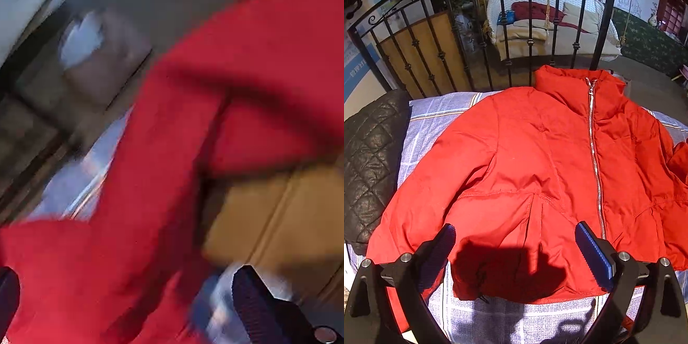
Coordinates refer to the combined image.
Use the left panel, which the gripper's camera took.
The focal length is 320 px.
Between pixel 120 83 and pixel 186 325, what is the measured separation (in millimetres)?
920

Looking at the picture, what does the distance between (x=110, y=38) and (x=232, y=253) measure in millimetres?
909

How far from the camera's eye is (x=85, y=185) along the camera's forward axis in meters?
0.441

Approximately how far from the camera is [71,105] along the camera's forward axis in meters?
1.151

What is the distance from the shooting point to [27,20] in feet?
3.383

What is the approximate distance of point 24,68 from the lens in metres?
1.336

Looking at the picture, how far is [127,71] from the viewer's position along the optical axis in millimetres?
1075

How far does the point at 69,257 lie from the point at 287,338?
12.45 inches

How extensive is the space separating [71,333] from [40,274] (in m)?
0.080

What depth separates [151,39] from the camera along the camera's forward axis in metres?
1.148

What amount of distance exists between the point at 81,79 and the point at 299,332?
3.268 ft

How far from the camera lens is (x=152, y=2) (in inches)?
48.29

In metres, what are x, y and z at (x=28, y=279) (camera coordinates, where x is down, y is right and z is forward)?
(0.130, -0.171, 0.347)

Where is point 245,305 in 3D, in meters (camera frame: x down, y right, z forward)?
(0.047, 0.028, 0.107)

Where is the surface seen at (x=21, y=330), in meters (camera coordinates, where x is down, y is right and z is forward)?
(0.201, -0.184, 0.338)

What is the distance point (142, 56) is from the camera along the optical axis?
1.094m

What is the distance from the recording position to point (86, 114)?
3.651 ft
